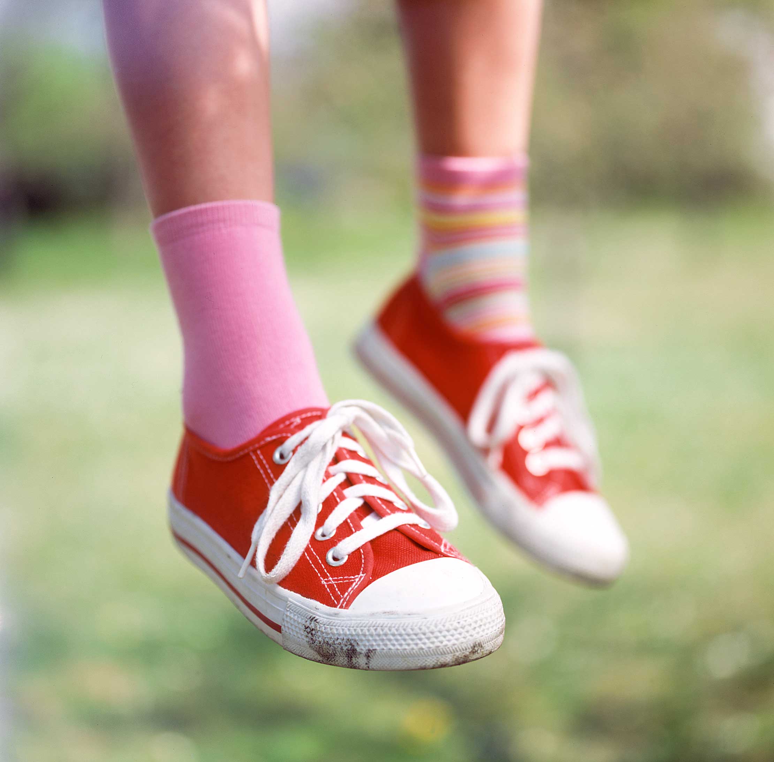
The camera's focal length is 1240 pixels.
[request] Please report how much more distance separates the camera from the striped sock near <476, 244> than from the pink sock near <235, 320>.
[reply] 18.4 cm
[request] the depth at the red sneaker near <334, 542>?
[reply] 52.8 cm
[request] Is it the red canvas upper near <246, 499> or the spot at pixel <443, 368> that's farther from the camera?
[reply] the spot at pixel <443, 368>
